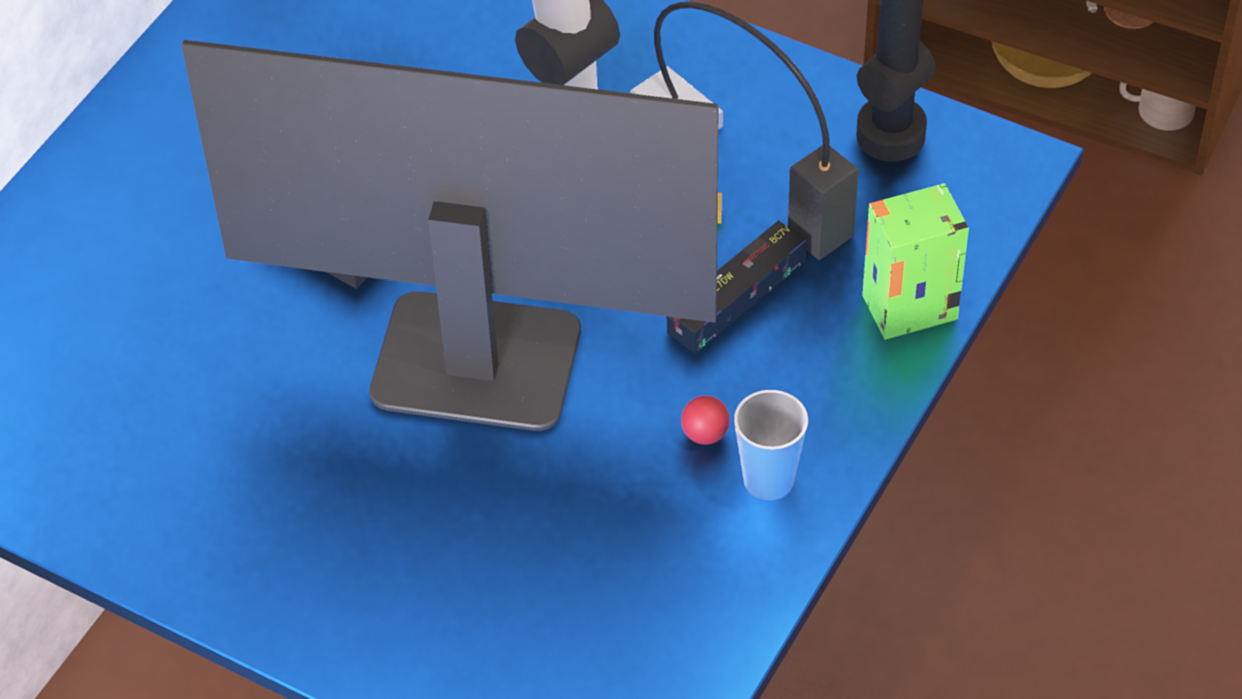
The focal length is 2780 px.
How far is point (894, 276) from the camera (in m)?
3.08
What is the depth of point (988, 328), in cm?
429.7
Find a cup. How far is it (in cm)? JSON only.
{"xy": [770, 442], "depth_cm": 304.9}
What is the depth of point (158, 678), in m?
3.94
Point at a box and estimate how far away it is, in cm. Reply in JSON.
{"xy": [915, 261], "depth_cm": 307.6}
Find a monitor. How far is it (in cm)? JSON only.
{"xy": [463, 210], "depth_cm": 293.8}
